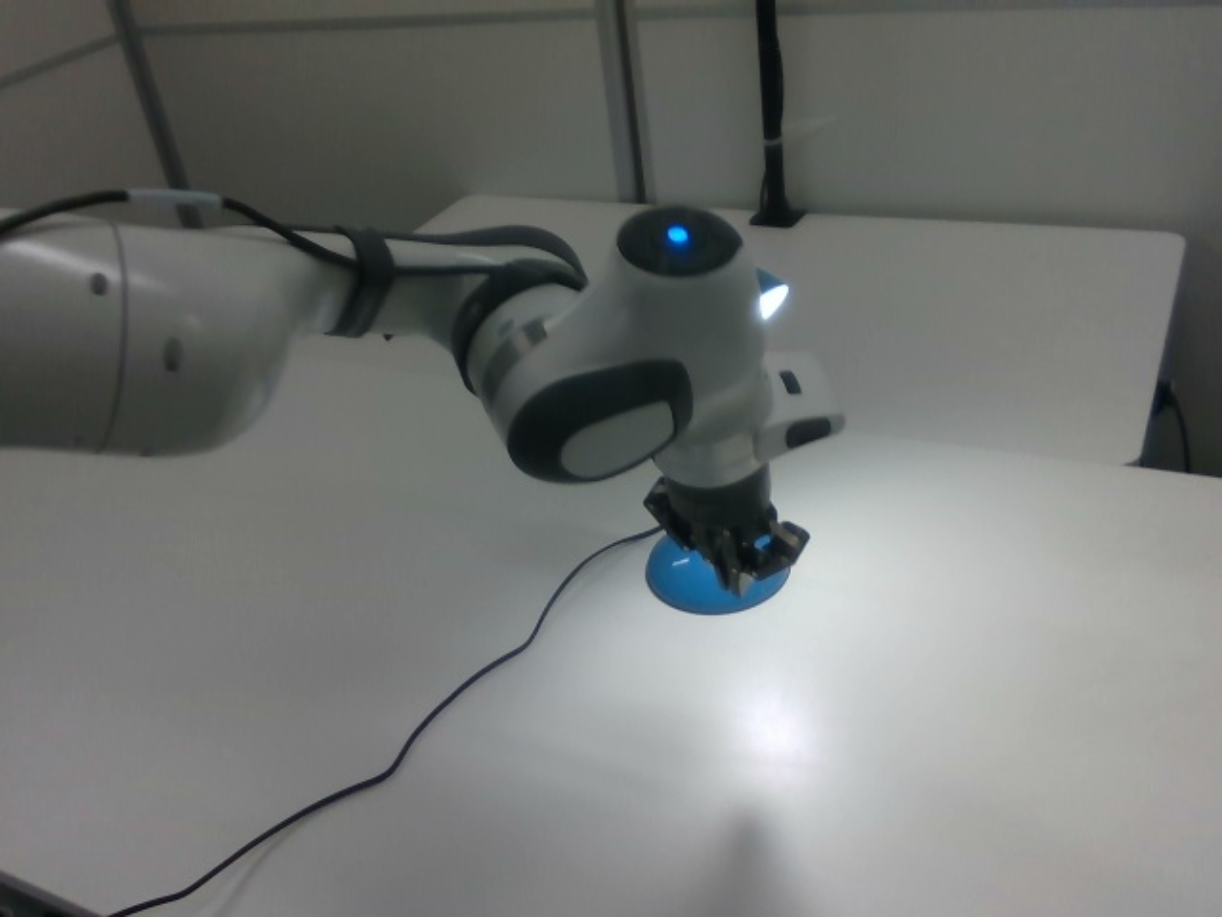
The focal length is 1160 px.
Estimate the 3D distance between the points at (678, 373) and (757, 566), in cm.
24.5
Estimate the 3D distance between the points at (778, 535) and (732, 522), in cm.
4.5
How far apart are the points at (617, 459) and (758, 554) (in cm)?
23.7
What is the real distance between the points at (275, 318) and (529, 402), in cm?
15.1
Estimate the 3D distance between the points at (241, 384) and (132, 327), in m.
0.055
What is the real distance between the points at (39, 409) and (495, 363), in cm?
25.0
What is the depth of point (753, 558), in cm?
87.4
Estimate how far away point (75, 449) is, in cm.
53.2
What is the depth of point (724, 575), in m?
0.914
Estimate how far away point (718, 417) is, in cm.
71.0
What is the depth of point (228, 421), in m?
0.548
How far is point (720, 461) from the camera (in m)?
0.738
